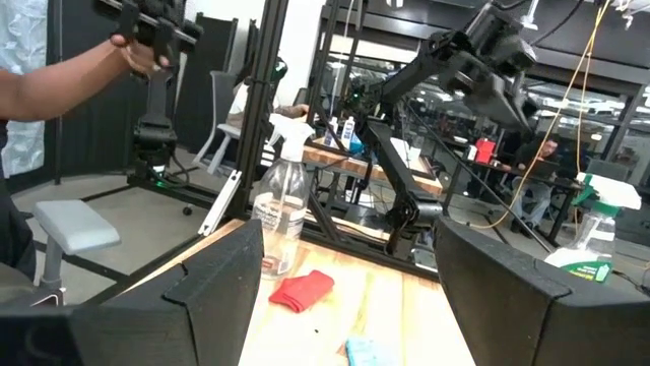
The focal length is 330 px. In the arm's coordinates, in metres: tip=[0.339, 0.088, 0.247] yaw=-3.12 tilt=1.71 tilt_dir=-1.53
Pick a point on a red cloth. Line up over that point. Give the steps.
Red cloth: at (301, 291)
Going straight down, the gripper lands: below the image
Offset right in the image ≈ 0.003 m
Offset up in the image ≈ 0.349 m
Image right, in the arm's axes = (cos(yaw), sin(yaw)) = (cos(-3.12), sin(-3.12)) = (-1.000, -0.022)
Image up, in the arm's axes = (-sin(yaw), cos(yaw)) = (0.022, -1.000)
Move = offset right × image right + offset up × image up = 0.003 × (-1.000, -0.022) + 0.349 × (0.022, -1.000) = (0.005, -0.349) m
Target = tip + move = (0.339, 0.088) + (0.005, -0.349) = (0.344, -0.261) m
Distance to move = √(0.005² + (-0.349)²) = 0.349 m
Lined up to begin with (within 0.02 m)? 0.349 ≥ 0.02, so no
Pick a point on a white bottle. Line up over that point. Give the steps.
White bottle: at (280, 199)
Going straight down, the gripper lands: below the image
Offset right in the image ≈ -0.054 m
Offset up in the image ≈ 0.383 m
Image right, in the arm's axes = (cos(yaw), sin(yaw)) = (cos(-3.12), sin(-3.12)) = (-1.000, -0.022)
Image up, in the arm's axes = (-sin(yaw), cos(yaw)) = (0.022, -1.000)
Move = offset right × image right + offset up × image up = -0.054 × (-1.000, -0.022) + 0.383 × (0.022, -1.000) = (0.062, -0.382) m
Target = tip + move = (0.339, 0.088) + (0.062, -0.382) = (0.401, -0.294) m
Distance to move = √(0.062² + (-0.382)²) = 0.387 m
Lined up to begin with (within 0.02 m)? 0.387 ≥ 0.02, so no
